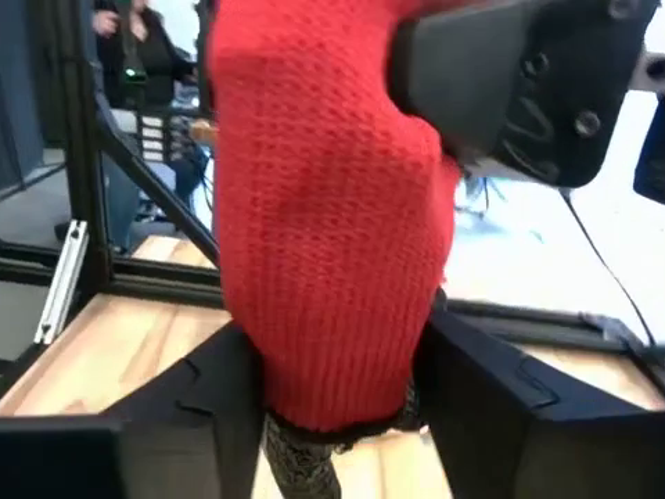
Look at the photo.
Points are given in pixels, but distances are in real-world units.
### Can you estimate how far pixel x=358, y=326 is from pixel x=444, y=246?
0.020 m

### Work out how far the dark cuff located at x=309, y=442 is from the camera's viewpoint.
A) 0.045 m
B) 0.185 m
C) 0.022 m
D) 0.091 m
D

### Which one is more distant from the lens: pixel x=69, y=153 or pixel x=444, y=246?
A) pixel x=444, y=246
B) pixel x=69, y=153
B

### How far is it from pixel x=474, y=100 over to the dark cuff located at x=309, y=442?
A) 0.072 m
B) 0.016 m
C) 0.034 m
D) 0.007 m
A

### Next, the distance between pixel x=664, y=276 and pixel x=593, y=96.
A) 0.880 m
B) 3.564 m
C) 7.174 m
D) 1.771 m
B

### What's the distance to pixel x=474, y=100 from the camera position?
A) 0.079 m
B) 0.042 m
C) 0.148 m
A

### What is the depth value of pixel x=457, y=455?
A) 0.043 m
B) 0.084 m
B

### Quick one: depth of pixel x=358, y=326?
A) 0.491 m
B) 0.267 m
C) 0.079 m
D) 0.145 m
C

